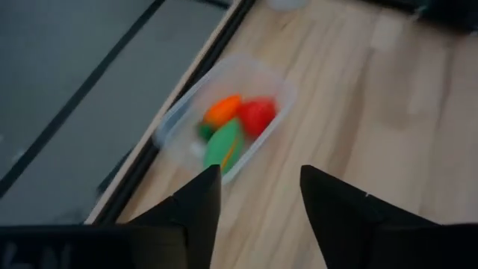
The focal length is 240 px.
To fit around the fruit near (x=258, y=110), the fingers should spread 6 cm.
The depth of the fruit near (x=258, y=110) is 35 cm.
